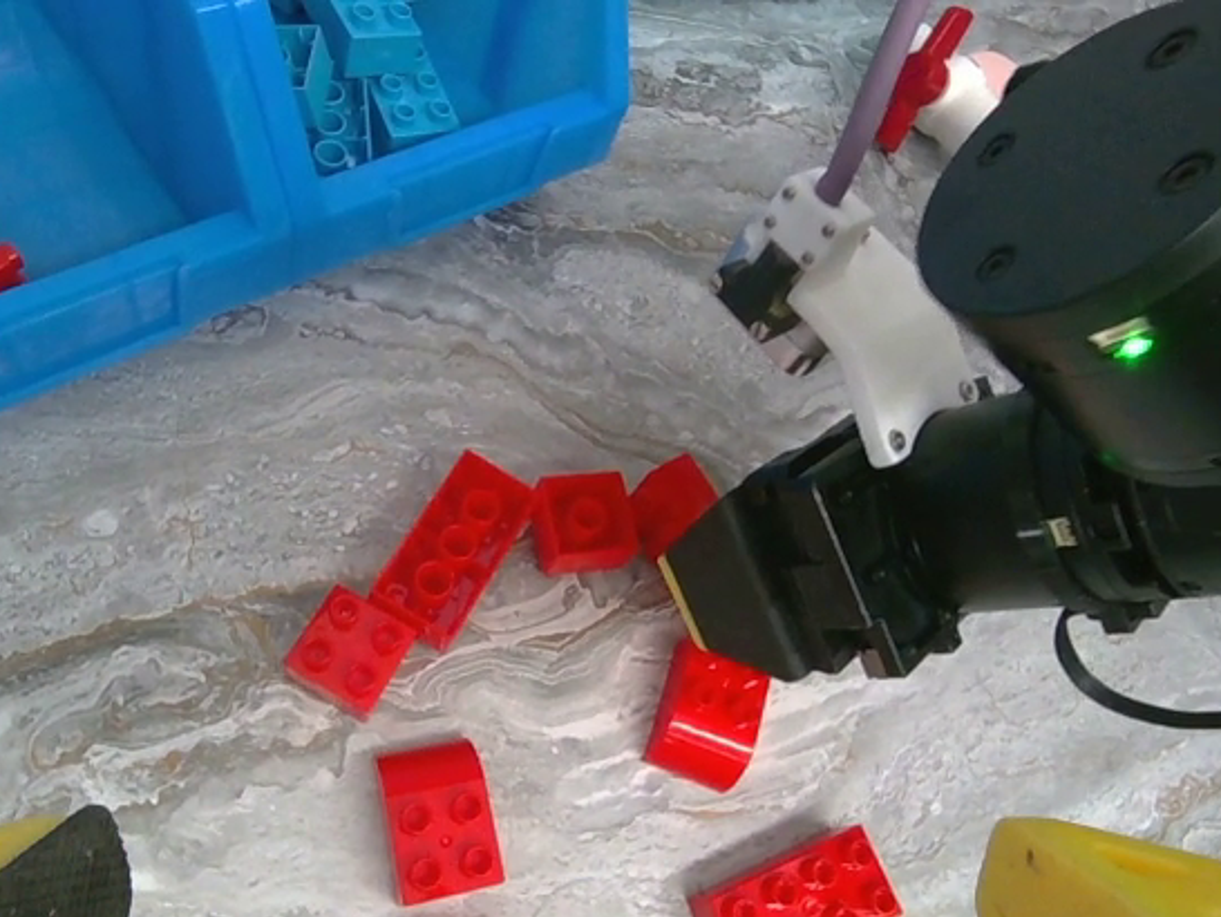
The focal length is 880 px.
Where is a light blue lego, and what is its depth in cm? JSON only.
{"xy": [410, 106], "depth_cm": 36.2}
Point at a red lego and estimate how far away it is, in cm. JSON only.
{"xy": [806, 904], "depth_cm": 28.5}
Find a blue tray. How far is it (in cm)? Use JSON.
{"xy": [126, 135], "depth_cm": 35.1}
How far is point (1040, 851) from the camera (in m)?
0.081
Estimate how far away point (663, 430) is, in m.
0.364
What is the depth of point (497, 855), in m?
0.266
